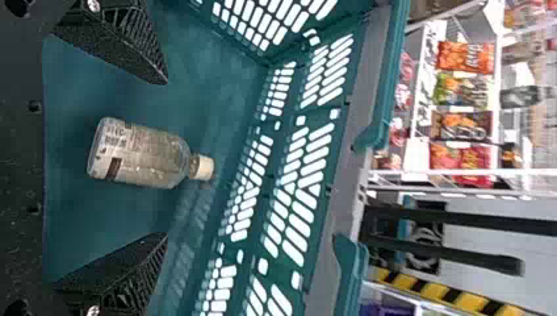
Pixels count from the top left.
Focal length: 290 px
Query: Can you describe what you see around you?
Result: A clear bottle with a pale cap is lying inside a teal plastic basket with slotted walls, and dark gripper fingers reach in from the left edge. Beyond the basket, the view appears turned sideways, with shelves of colorful snack packets and a yellow-and-black striped strip.
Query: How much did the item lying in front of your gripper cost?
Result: I can't tell its price from this photo.
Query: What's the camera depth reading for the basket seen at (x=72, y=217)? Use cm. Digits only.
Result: 30.6
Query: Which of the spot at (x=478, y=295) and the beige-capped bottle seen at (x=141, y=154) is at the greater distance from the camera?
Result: spot at (x=478, y=295)
